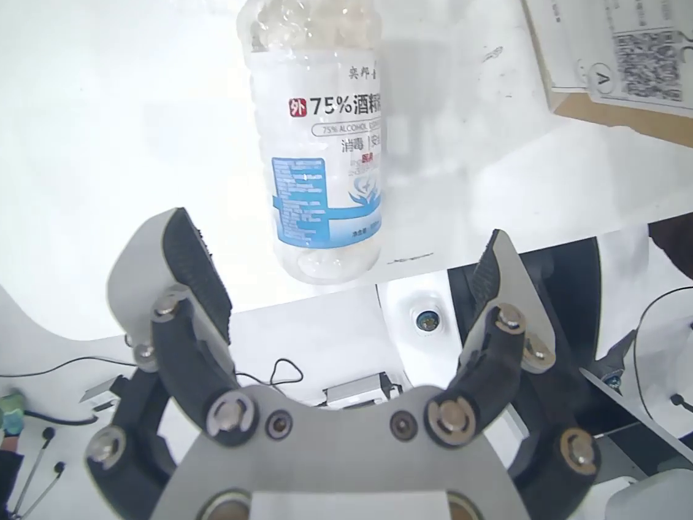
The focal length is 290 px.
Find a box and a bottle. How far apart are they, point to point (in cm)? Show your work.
Box: pixel (648, 129), depth: about 12.0 cm
Bottle: pixel (311, 45), depth: about 11.6 cm
Gap across the image: about 15.1 cm
Depth gap = 12.0 - 11.6 = 0.4 cm
Total distance = sqrt(gap across the image^2 + depth gap^2) = sqrt(15.1^2 + 0.4^2) = 15.1 cm
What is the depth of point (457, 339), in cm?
61.1
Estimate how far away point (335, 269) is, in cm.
15.3
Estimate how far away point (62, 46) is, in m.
0.158
